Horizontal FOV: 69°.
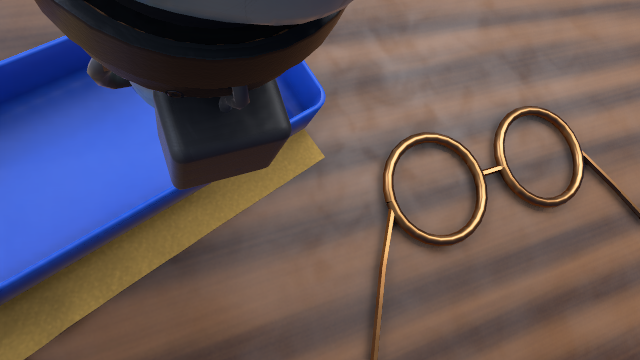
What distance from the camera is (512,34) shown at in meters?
0.394

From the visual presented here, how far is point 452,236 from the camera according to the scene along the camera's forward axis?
1.061ft

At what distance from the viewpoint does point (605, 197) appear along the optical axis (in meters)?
0.382

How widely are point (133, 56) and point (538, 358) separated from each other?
0.344 metres

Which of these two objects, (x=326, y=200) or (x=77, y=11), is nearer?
(x=77, y=11)

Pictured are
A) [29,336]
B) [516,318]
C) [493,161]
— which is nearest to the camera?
[29,336]

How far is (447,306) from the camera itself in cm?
31.8

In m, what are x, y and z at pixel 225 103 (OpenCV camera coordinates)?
(-0.022, -0.018, 0.109)

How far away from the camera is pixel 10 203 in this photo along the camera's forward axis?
252mm

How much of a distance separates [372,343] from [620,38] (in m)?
0.369

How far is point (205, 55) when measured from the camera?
81 mm

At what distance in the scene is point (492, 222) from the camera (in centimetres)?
34.4

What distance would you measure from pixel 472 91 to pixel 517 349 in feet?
0.638

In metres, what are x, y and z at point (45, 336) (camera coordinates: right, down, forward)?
(-0.144, 0.082, 0.244)

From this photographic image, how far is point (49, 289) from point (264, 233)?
4.78 inches

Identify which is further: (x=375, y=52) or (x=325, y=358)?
(x=375, y=52)

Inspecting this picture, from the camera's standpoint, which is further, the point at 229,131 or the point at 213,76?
the point at 229,131

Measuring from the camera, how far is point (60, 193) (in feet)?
0.853

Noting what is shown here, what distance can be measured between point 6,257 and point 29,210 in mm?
27

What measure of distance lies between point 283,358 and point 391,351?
71 mm

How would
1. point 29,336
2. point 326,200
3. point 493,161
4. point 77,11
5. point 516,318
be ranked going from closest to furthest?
point 77,11
point 29,336
point 326,200
point 516,318
point 493,161

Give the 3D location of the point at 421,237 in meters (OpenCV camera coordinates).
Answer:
(0.069, 0.039, 0.316)

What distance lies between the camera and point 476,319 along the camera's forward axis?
1.056 ft
